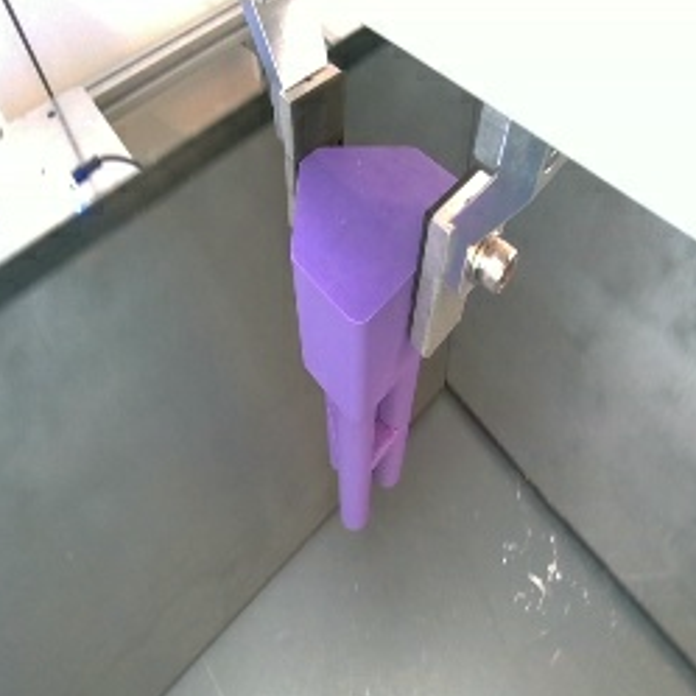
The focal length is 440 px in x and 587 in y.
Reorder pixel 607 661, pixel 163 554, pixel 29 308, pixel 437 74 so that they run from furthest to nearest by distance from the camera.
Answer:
pixel 437 74
pixel 607 661
pixel 163 554
pixel 29 308

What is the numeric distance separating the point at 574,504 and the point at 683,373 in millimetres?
100

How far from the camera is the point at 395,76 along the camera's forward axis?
0.335m

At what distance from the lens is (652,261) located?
30.4cm

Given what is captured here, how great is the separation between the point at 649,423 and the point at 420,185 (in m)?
0.251

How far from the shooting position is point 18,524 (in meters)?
0.242

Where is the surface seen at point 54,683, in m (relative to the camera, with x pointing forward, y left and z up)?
(0.258, 0.177, -0.152)

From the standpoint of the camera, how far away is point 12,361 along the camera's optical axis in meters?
0.235

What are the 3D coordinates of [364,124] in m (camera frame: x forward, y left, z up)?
(0.326, -0.012, 0.125)

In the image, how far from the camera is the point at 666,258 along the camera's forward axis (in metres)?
0.299

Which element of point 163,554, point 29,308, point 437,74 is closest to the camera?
point 29,308

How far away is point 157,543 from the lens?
0.919 feet

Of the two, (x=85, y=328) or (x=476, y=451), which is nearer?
(x=85, y=328)

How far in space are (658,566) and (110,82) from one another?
764mm

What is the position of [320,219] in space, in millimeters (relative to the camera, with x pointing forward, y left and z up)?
(143, 9, 32)

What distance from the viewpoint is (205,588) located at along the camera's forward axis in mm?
298

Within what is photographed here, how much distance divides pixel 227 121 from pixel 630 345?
30.1cm

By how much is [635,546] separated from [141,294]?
1.168 ft

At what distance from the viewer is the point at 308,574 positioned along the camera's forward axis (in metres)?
0.329

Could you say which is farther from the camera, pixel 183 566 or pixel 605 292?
pixel 605 292

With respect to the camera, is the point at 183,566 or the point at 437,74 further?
the point at 437,74

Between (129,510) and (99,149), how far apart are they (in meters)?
0.389

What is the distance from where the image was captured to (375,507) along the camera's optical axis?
35.0 centimetres
